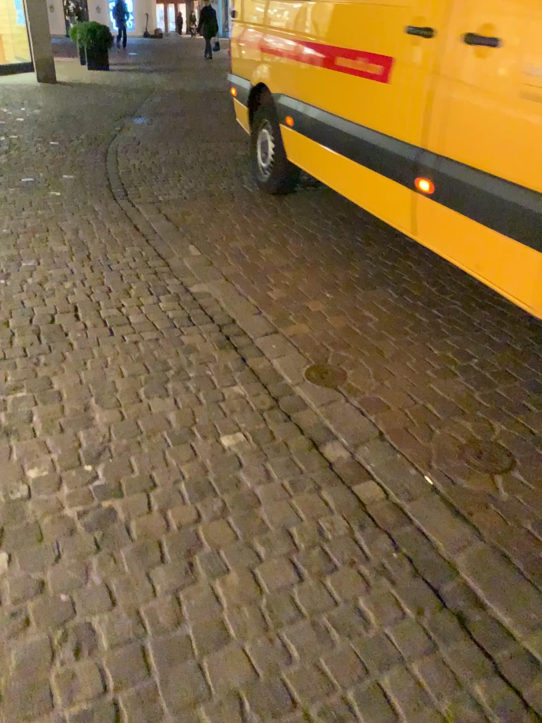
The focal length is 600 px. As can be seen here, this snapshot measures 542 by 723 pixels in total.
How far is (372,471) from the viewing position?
201cm

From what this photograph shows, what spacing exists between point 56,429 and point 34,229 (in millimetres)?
2382

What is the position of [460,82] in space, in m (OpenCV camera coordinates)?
(0.79, -1.13, 2.49)

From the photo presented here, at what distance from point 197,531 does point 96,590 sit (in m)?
0.32

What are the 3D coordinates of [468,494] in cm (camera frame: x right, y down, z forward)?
(63, 45, 192)

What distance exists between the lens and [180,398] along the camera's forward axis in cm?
233

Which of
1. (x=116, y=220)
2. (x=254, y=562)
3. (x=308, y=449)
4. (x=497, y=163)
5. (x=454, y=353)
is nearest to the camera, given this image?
(x=254, y=562)

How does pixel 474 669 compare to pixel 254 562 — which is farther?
pixel 254 562

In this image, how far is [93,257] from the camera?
363 centimetres

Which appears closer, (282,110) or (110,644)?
(110,644)

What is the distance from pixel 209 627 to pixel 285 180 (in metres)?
3.98

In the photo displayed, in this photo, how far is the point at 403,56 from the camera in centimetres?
285

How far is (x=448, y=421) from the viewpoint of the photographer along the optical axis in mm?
2256

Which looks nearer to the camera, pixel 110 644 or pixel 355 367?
pixel 110 644

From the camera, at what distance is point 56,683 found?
131 centimetres

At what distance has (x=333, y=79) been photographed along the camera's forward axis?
3.53 metres

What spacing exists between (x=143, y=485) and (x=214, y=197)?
11.1 feet

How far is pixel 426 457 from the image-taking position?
2.08m

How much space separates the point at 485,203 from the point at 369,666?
5.98 feet

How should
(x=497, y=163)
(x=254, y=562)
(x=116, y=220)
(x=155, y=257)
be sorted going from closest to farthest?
(x=254, y=562), (x=497, y=163), (x=155, y=257), (x=116, y=220)

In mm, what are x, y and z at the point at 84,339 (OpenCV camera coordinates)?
(-832, -66, 2703)

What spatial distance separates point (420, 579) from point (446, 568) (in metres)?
0.09

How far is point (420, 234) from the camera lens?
298cm
